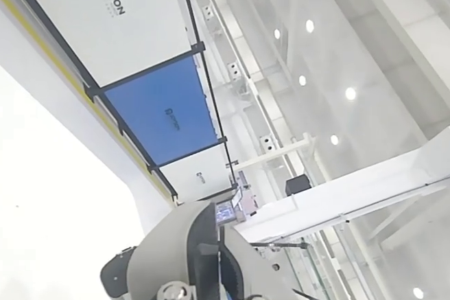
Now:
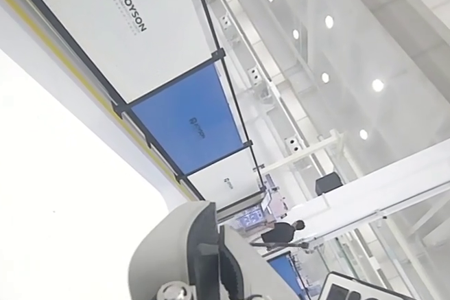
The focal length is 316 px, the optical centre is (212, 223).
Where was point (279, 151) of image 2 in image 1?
[253, 149]
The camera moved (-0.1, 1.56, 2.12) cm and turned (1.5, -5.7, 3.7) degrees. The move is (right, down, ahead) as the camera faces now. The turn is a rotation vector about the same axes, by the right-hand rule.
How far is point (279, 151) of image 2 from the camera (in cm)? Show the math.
Match in image 1: (253, 149)
Lens distortion: small
With the camera's turn undone = (253, 149) rotated by (-1.5, 5.7, -3.7) degrees = (280, 153)
Parallax in y = 153 − 151 = 2 px, too small to triangulate
Estimated depth ≈ 473.1 cm
